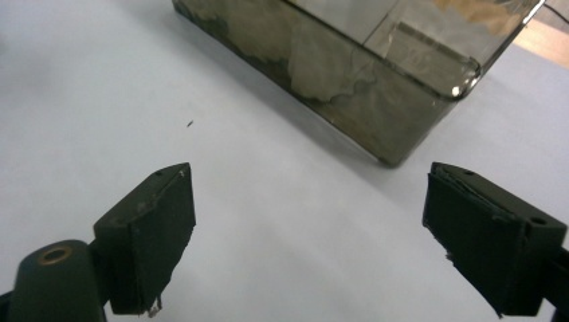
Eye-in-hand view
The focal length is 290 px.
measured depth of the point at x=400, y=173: 8.1 in
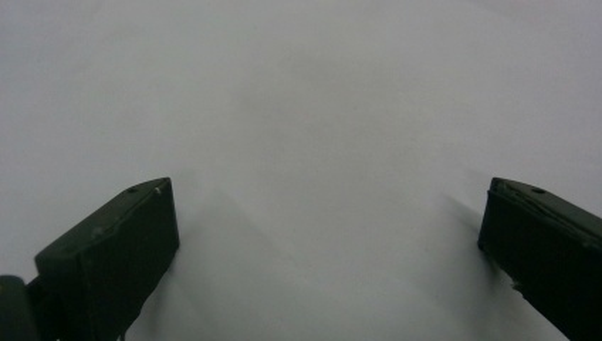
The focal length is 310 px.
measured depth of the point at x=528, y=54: 5.1 in
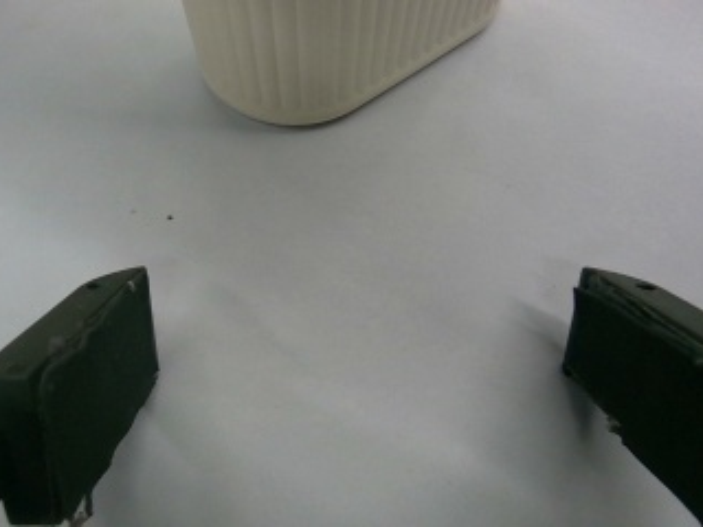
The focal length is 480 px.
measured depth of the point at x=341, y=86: 4.6 in
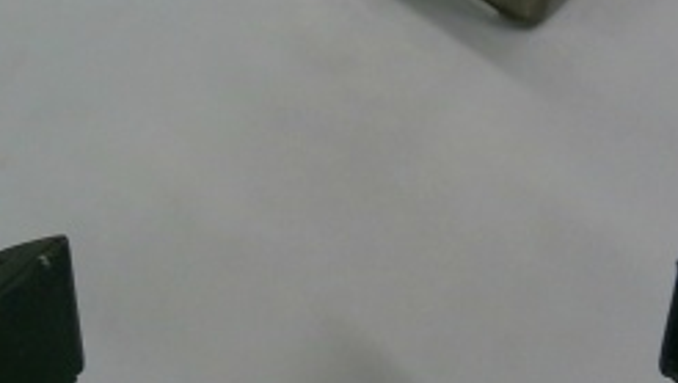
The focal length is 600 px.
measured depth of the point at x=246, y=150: 7.1 in
